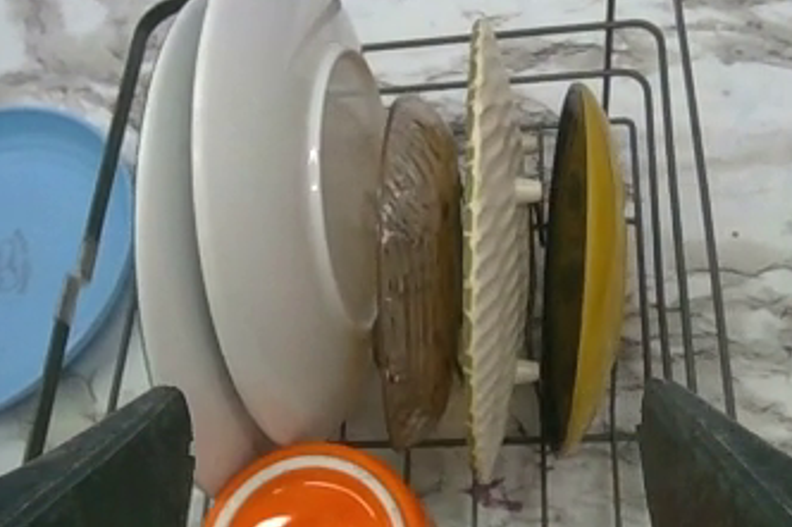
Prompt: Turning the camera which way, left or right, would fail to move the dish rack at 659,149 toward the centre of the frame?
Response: left

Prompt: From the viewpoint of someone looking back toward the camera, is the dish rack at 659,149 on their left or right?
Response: left

